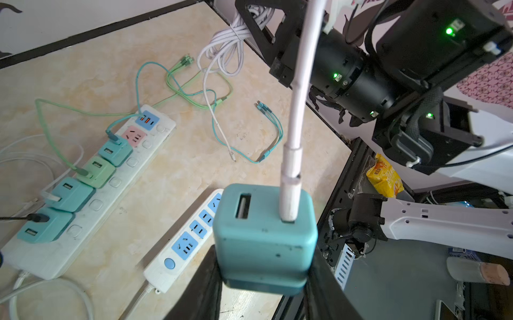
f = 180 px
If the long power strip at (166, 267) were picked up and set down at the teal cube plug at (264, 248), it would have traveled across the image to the right.
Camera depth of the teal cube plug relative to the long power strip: closer.
